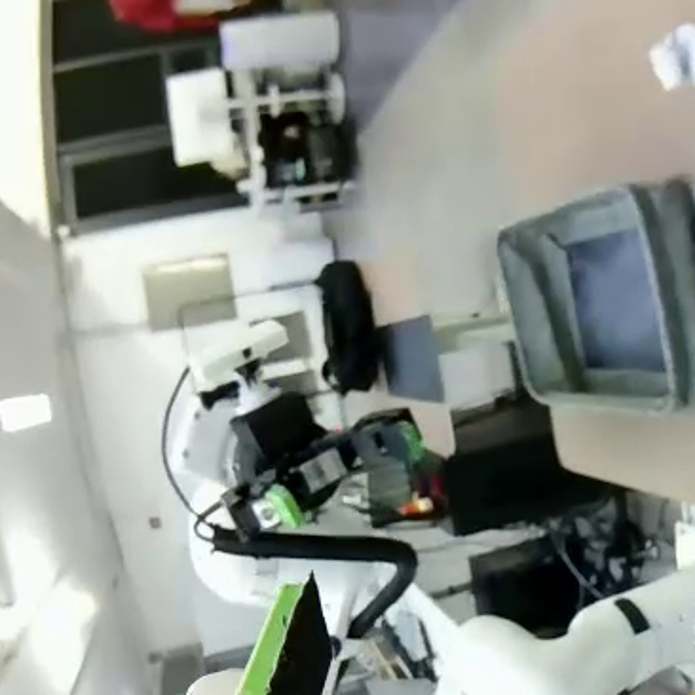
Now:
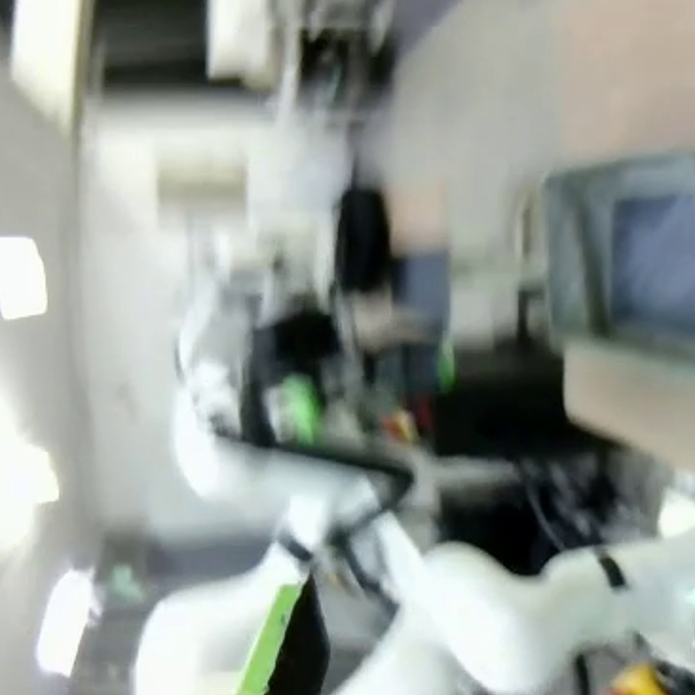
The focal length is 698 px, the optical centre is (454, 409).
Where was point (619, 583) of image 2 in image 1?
[642, 624]
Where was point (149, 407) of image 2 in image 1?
[169, 512]
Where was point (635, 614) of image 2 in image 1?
[662, 650]
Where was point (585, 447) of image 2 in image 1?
[602, 494]
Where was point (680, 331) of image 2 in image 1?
[648, 365]
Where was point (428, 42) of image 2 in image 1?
[385, 114]
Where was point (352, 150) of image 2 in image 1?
[328, 225]
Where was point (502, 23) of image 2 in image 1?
[452, 84]
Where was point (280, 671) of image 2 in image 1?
on the gripper
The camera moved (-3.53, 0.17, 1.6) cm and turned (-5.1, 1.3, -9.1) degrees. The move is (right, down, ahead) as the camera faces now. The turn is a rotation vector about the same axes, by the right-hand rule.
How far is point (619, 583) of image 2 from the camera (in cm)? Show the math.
In image 1: (642, 624)
Lens distortion: too large to triangulate
Depth ≈ 78.6 cm
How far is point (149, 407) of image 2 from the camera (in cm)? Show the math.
In image 1: (169, 512)
Lens distortion: too large to triangulate
Depth ≈ 575.5 cm
